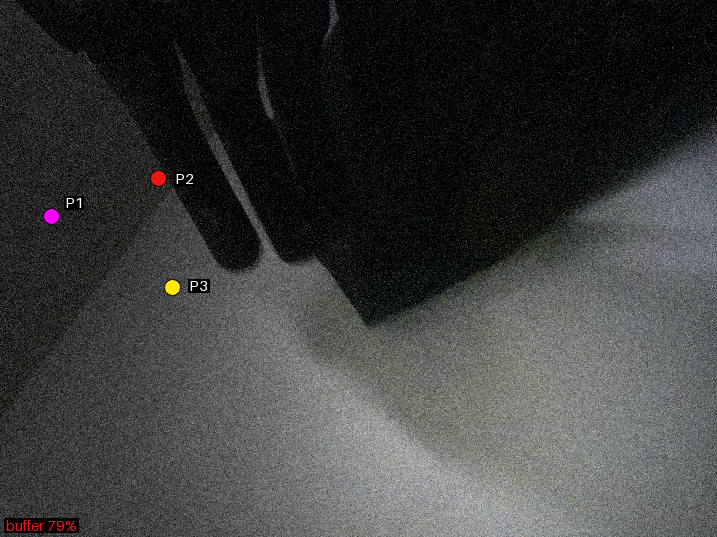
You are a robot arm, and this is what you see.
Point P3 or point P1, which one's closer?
point P3
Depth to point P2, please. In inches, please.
around 21.9 inches
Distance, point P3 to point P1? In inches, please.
around 11.8 inches
